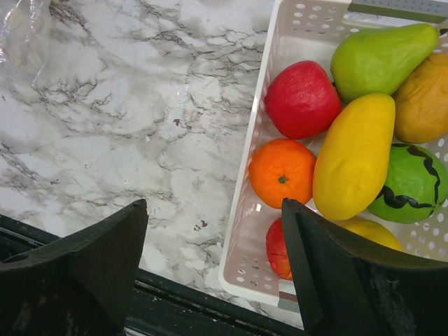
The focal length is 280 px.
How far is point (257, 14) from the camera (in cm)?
32.2
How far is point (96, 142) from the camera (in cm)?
36.8
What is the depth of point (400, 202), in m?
0.247
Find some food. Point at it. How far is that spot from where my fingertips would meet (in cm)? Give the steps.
Where the fingertips would meet: pixel (215, 206), depth ≈ 14.9 cm
Food: pixel (353, 161), depth ≈ 22.9 cm
Ahead = object depth - fingertip depth = 22.9 - 14.9 = 8.0 cm
Right of the fingertips ≈ 11.3 cm
Down from the fingertips ≈ -2.7 cm
Total distance = sqrt(ahead^2 + right^2 + down^2) = sqrt(8.0^2 + 11.3^2 + (-2.7)^2) = 14.1 cm
